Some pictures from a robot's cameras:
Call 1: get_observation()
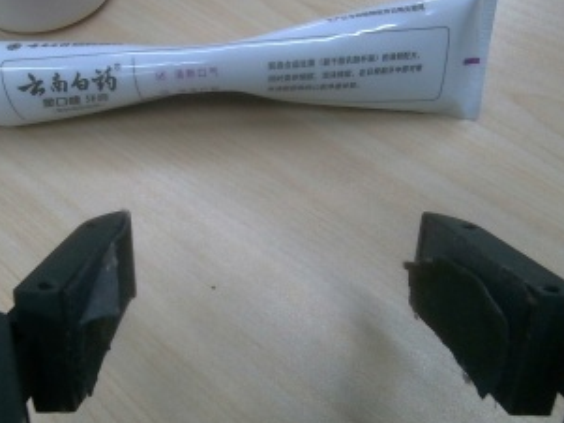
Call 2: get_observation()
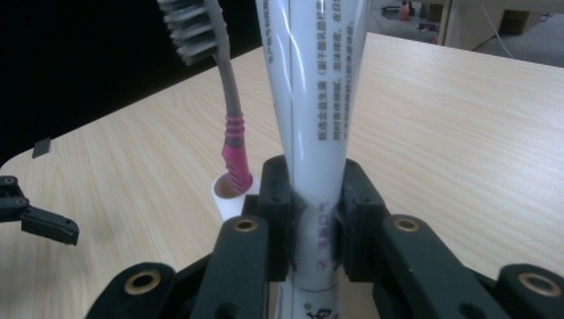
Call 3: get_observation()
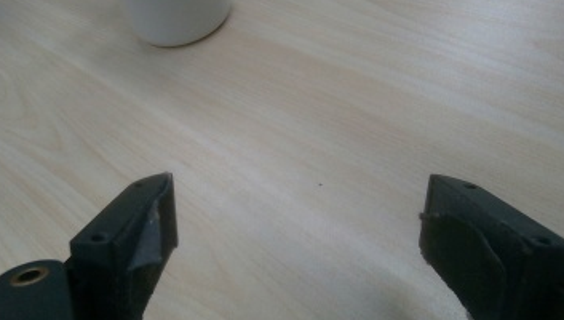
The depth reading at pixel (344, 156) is 0.166 m.
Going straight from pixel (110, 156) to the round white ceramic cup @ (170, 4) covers 0.098 m.
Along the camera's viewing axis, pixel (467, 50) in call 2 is 1.622 m out.
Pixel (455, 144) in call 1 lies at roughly 0.158 m from the camera.
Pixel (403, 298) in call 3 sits 0.128 m from the camera.
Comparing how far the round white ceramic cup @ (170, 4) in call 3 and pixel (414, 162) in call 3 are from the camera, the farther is the round white ceramic cup @ (170, 4) in call 3.
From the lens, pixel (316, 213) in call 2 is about 0.080 m away.
